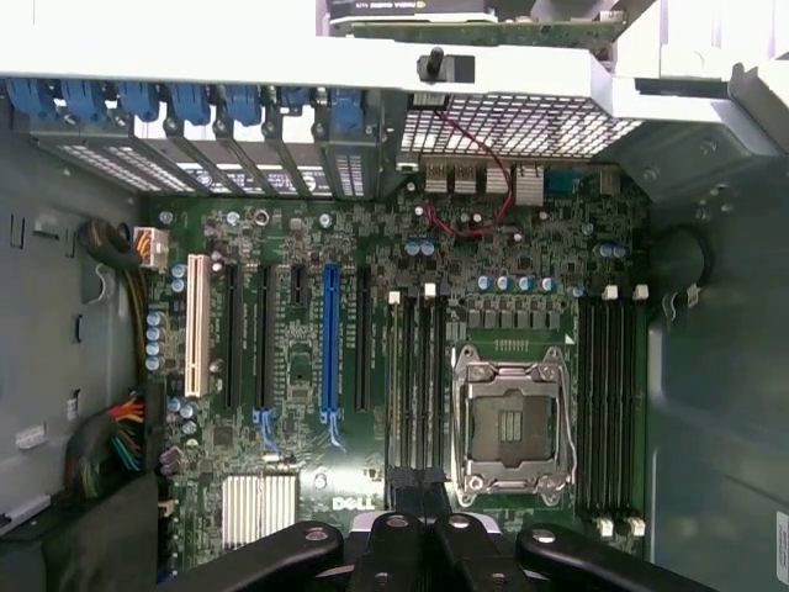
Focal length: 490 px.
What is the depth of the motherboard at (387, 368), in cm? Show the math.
Physical size ≈ 31.9 cm
Endpoints: (151, 378), (644, 358)
Apparent size = √((644 - 151)² + (378 - 358)²) = 493 px
Distance = focal length · physical size / apparent size = 490 · 31.9 / 493 = 31.7 cm
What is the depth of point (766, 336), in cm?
22.7
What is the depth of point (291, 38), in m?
0.161
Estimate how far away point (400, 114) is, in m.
0.222
